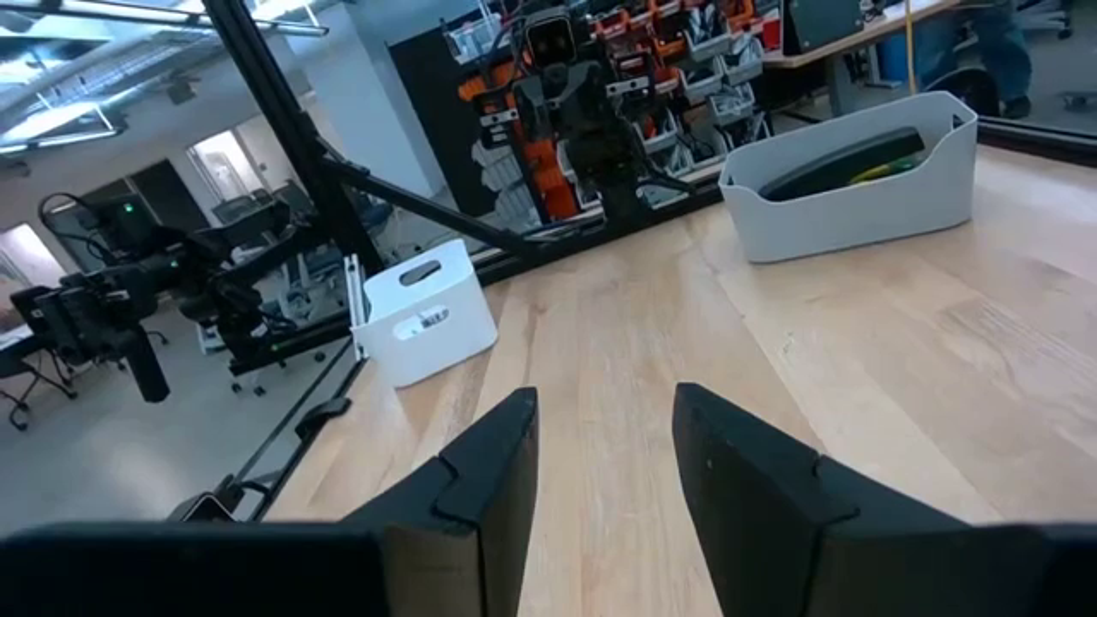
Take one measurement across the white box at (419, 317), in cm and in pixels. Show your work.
Actual size ≈ 12.8 cm
Edges: (363, 343), (481, 289)
Apparent size = √((481 - 363)² + (343 - 289)²) = 130 px
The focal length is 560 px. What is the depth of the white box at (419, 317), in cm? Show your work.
Depth = focal length · actual size / apparent size = 560 · 12.8 / 130 = 55.1 cm
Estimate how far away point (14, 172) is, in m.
4.268
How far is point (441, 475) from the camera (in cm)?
6.8
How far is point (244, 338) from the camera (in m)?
0.826
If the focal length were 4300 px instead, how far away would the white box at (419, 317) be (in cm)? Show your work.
Depth = focal length · actual size / apparent size = 4300 · 12.8 / 130 = 423.4 cm
